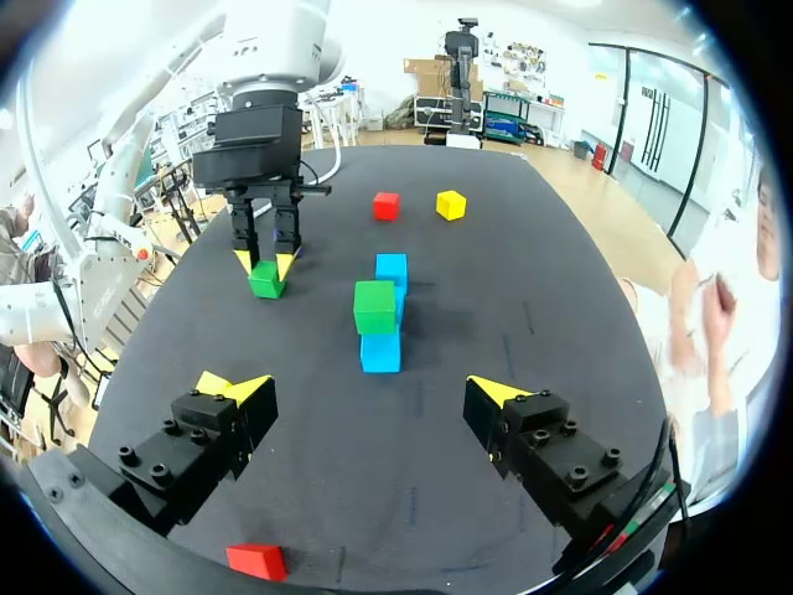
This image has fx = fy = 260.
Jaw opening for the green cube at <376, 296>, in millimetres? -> 29
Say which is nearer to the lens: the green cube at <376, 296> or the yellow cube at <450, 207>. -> green cube
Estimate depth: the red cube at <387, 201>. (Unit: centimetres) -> 34.4
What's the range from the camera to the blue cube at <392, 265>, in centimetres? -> 25.5
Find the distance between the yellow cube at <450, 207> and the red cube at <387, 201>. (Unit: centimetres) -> 8.8
